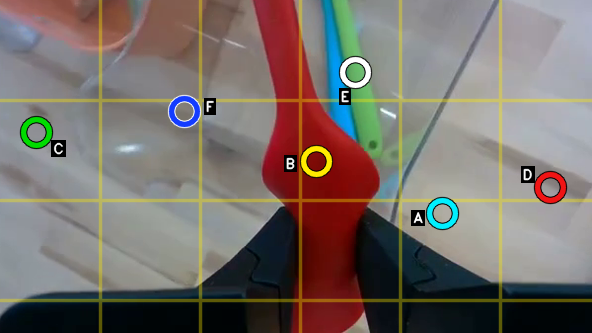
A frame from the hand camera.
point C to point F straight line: 6.0 inches
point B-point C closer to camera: point B
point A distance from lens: 9.3 inches
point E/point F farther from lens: point F
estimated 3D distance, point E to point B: 6.2 inches
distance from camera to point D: 8.6 inches
